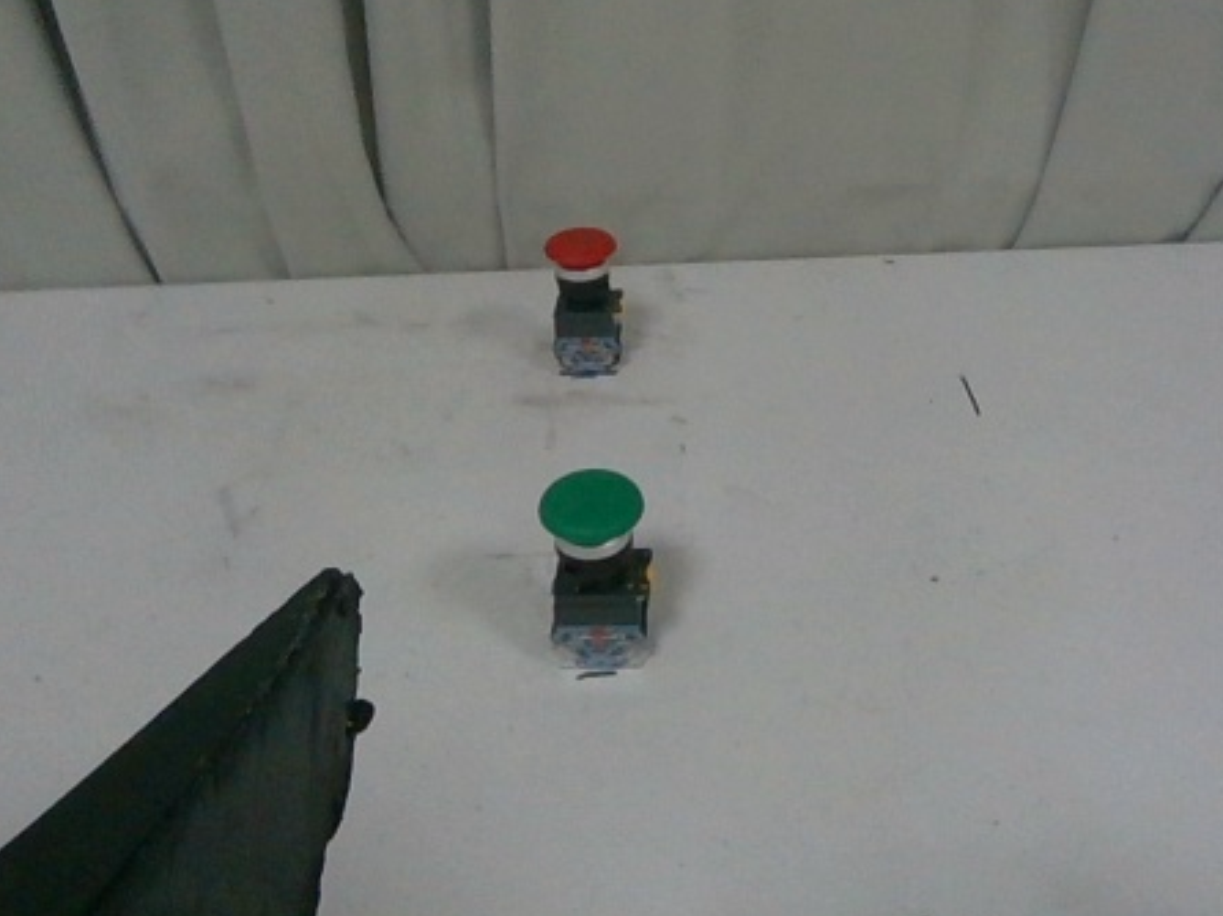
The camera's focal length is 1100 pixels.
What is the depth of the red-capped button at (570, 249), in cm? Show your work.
Physical size ≈ 3.7 cm
Opposite edges: (544, 249), (615, 249)
Apparent size = 615 - 544 = 71 px
Depth = focal length · physical size / apparent size = 1100 · 3.7 / 71 = 57.3 cm
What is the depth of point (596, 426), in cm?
56.4
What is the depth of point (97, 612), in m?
0.459
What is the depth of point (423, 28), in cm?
60.1
